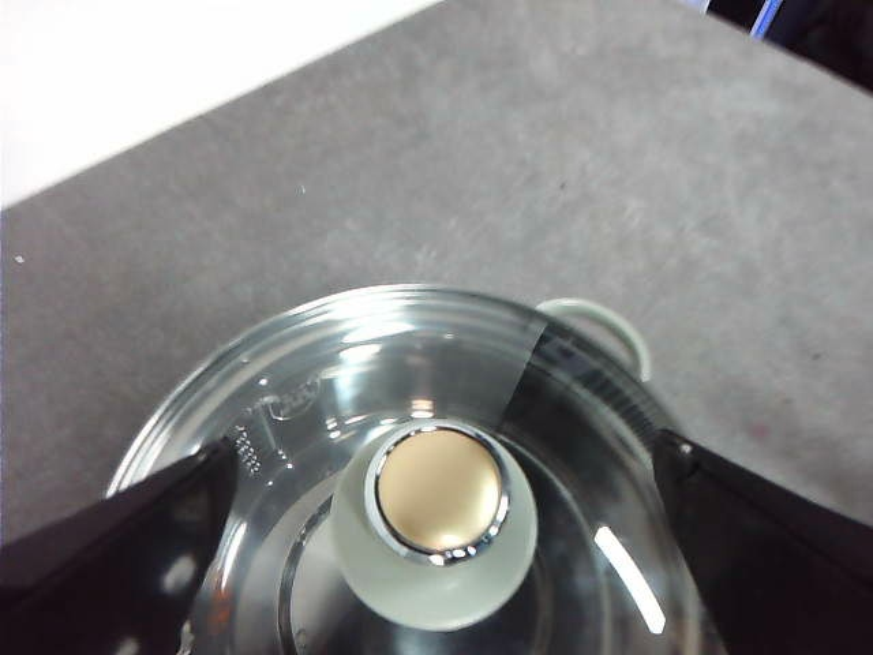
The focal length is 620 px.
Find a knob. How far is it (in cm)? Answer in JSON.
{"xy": [437, 524], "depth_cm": 19.2}
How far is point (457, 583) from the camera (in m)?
0.200
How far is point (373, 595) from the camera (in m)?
0.203
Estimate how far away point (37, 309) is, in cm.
44.7
